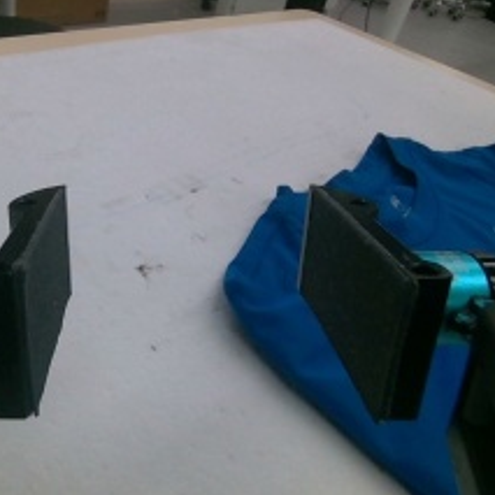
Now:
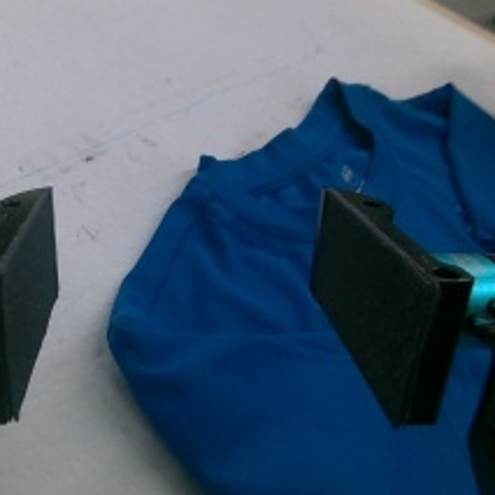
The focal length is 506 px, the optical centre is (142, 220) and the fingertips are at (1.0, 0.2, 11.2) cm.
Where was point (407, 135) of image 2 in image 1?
[447, 176]
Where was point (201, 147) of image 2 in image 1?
[276, 183]
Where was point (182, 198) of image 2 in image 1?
[266, 214]
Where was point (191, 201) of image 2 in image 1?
[273, 215]
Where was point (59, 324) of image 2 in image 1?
[183, 291]
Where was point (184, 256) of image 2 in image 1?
[271, 251]
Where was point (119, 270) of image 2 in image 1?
[225, 259]
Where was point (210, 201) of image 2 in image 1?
[287, 214]
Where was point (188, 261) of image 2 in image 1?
[274, 255]
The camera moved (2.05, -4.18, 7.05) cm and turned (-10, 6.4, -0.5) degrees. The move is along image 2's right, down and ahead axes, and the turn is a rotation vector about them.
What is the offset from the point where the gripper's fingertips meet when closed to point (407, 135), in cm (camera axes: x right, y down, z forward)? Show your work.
Same point in image 1: (447, 176)
Lens distortion: small
Corrected for the turn = (447, 176) rotated by (10, -6.4, 0.5) degrees = (383, 92)
Shift in y = 92 − 135 = -43 px
Pixels from centre = 92 − 220 = -128 px
Depth = (focal length × move down − pixels from centre × move ahead) ÷ shift = (506 × (-4.18) − (-128) × 7.05) ÷ (-43) = (-2115.08 − (-902.4)) ÷ (-43) = -1212.68 ÷ (-43) = 28.2 cm
Right of the camera = (x − centre x) × depth ÷ focal length = (407 − 142) × 28.2 ÷ 506 = 14.8 cm
Down from the camera = (y − centre y) × depth ÷ focal length = (135 − 220) × 28.2 ÷ 506 = -4.7 cm
From the fingertips = (right, down, depth) − fingertips = (14.8, -4.7, 28.2) − (1.0, 0.2, 11.2) = (13.8, -4.9, 17.0) cm
Is that point where the fingertips would close? no
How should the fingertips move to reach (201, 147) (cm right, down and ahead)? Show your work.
Same point in image 1: (276, 183)
Lens distortion: small
Corrected for the turn = (276, 183) rotated by (10, -6.4, 0.5) degrees = (220, 95)
Shift in y = 95 − 147 = -52 px
Pixels from centre = 95 − 220 = -125 px
Depth = (focal length × move down − pixels from centre × move ahead) ÷ shift = (506 × (-4.18) − (-125) × 7.05) ÷ (-52) = (-2115.08 − (-881.25)) ÷ (-52) = -1233.83 ÷ (-52) = 23.7 cm
Right of the camera = (x − centre x) × depth ÷ focal length = (201 − 142) × 23.7 ÷ 506 = 2.8 cm
Down from the camera = (y − centre y) × depth ÷ focal length = (147 − 220) × 23.7 ÷ 506 = -3.4 cm
From the fingertips = (right, down, depth) − fingertips = (2.8, -3.4, 23.7) − (1.0, 0.2, 11.2) = (1.8, -3.6, 12.5) cm
Is that point where the fingertips would close? no
